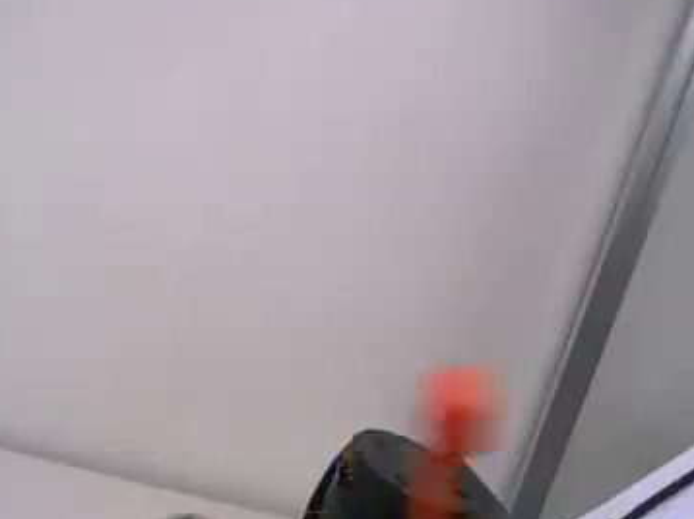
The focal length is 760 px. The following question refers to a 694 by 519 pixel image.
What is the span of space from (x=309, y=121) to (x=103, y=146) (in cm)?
24.7

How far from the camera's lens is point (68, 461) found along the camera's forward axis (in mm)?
982

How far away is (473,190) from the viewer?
93.3cm

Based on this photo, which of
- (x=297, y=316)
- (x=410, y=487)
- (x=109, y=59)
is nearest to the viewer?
(x=410, y=487)

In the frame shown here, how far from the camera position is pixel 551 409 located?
3.100 feet

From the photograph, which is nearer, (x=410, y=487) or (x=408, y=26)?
(x=410, y=487)

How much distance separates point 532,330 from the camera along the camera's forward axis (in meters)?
0.97

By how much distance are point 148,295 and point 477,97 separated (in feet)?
1.54

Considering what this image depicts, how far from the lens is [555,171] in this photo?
931 mm

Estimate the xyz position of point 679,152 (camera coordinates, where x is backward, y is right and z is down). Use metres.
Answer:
(-0.887, 0.388, -0.126)

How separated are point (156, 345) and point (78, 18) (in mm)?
403

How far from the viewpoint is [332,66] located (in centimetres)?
89.4

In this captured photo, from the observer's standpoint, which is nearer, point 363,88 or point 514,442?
point 363,88

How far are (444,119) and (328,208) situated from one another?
17.6 centimetres

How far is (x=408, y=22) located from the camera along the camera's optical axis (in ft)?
2.91

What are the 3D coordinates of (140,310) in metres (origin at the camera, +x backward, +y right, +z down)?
(-0.947, -0.259, 0.065)

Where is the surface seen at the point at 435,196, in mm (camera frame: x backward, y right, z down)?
(-932, 108, -77)

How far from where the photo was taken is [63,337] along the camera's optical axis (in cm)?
95.1

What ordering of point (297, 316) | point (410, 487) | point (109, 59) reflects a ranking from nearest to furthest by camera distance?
point (410, 487) < point (109, 59) < point (297, 316)

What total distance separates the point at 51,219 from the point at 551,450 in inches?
27.00

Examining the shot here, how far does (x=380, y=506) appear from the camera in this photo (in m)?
0.28

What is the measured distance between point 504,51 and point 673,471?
63.2 centimetres
